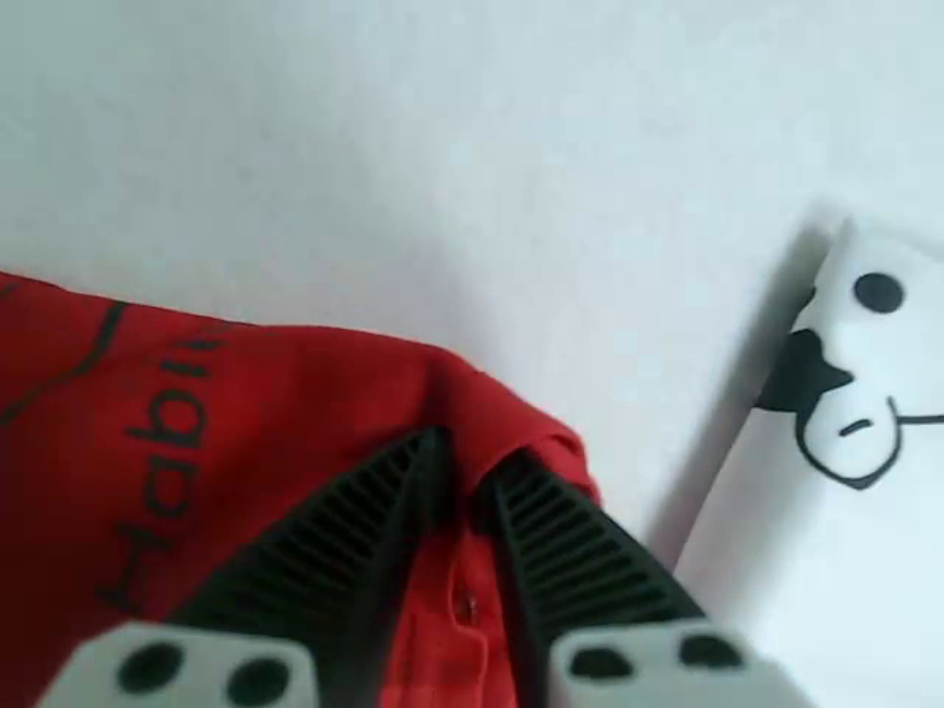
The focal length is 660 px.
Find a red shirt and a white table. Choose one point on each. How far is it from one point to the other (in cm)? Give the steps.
Red shirt: pixel (223, 421), depth ≈ 14.6 cm
White table: pixel (444, 148), depth ≈ 16.5 cm
Gap across the image ≈ 8.1 cm
Depth gap = 16.5 − 14.6 = 1.9 cm
Total distance = √(gap across the image² + depth gap²) = √(8.1² + 1.9²) = 8.3 cm
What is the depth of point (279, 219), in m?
0.165
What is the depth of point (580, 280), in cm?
17.0
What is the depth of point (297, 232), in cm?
16.6
